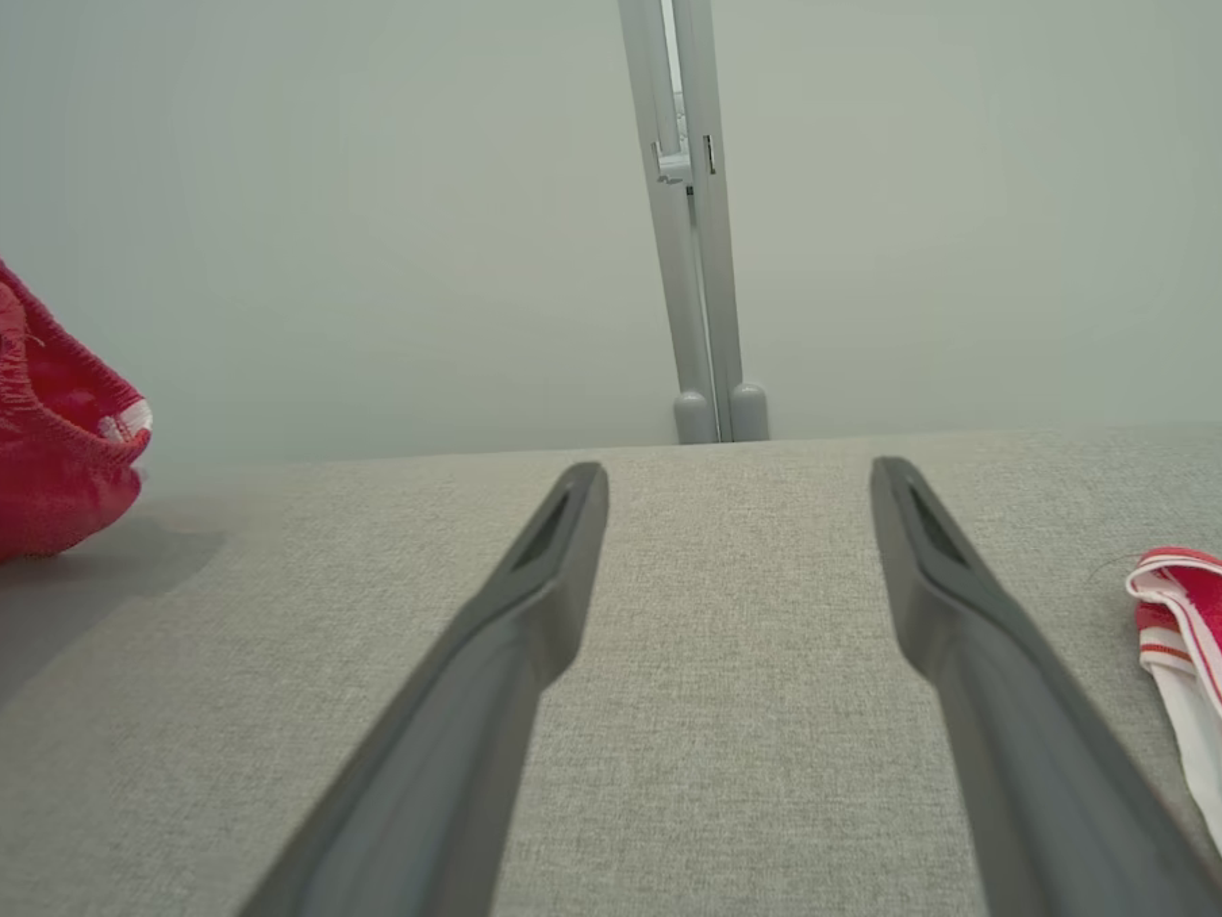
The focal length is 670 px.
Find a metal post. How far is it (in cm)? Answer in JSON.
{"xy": [710, 211], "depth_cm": 63.6}
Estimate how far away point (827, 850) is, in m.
0.192
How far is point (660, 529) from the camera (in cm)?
33.2
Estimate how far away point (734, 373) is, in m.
0.715
